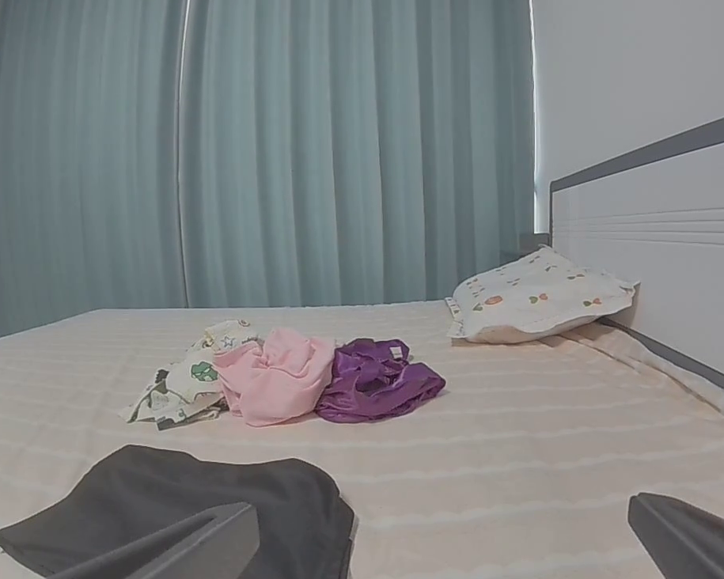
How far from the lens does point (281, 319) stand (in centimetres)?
138.8

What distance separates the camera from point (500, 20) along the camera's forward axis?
167.4 cm

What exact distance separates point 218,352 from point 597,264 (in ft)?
3.211

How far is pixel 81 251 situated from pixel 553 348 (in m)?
2.416

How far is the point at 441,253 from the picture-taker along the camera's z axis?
1898mm

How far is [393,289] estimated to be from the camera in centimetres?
193.9

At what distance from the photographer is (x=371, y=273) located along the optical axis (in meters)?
1.936

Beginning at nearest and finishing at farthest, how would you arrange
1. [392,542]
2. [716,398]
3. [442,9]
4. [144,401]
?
[392,542]
[716,398]
[144,401]
[442,9]

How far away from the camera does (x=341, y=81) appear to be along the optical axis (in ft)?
5.979

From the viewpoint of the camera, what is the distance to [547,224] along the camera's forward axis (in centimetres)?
162.4

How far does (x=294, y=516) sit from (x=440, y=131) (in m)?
1.790

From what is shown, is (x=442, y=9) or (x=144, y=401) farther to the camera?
(x=442, y=9)

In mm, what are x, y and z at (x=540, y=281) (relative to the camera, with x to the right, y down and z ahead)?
(463, -21, 1005)

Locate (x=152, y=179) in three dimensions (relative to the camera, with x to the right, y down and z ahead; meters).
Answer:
(-1.085, -0.559, 2.001)

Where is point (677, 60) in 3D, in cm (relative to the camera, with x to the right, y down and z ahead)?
(60.4, -46.8, 59.9)

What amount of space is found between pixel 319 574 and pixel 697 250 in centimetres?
75.2

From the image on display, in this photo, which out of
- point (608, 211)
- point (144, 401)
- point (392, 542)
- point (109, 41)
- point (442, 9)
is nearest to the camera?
point (392, 542)

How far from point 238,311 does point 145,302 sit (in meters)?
0.842

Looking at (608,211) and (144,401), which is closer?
(144,401)

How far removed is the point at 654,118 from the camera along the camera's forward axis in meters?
0.714

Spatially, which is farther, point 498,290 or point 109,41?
point 109,41

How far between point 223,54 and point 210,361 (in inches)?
70.98

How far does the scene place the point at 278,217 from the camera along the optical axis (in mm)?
1953
